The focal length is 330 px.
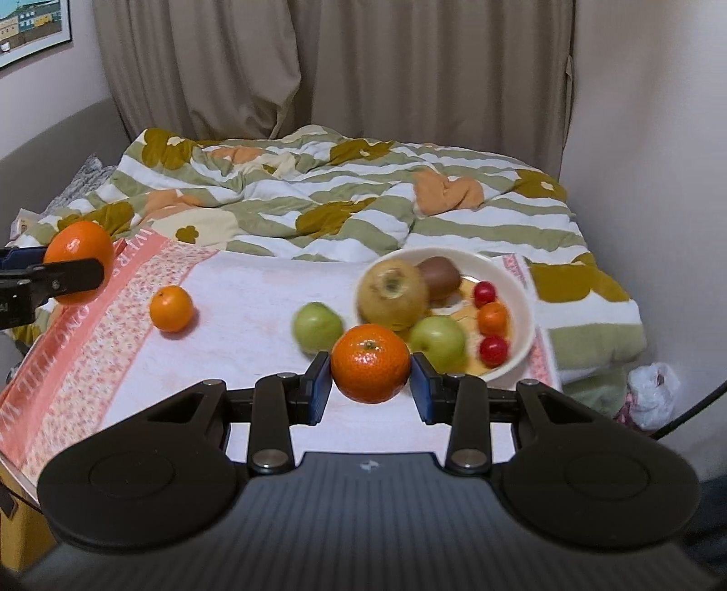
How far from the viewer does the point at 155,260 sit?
0.48 metres

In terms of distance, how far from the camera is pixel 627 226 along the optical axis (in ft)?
2.49

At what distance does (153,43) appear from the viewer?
1.05 metres

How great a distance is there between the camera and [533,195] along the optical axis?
95.7 cm

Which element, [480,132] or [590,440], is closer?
[590,440]

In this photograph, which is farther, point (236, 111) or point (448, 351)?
point (236, 111)

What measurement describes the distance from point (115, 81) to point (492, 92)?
1.81 m

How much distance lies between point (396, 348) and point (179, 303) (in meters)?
0.32

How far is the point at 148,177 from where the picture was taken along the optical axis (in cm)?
100.2

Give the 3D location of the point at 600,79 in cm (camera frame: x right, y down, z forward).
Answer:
(78.1, -66.9, 78.2)

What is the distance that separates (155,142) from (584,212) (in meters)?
1.61

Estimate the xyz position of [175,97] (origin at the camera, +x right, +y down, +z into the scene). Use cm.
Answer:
(-91.3, -86.4, 124.6)

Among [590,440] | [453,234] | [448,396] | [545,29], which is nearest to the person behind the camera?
[590,440]

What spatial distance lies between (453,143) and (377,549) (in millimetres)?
1542

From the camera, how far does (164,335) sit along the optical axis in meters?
0.36

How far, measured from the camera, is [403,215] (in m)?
0.84

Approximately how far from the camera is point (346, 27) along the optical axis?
1.08 m
